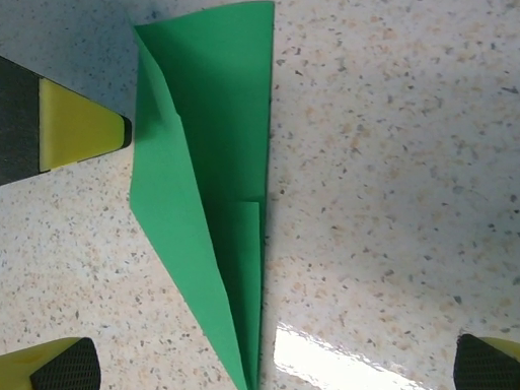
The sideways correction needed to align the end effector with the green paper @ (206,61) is 4 cm left.
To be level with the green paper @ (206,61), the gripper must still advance 15 cm.
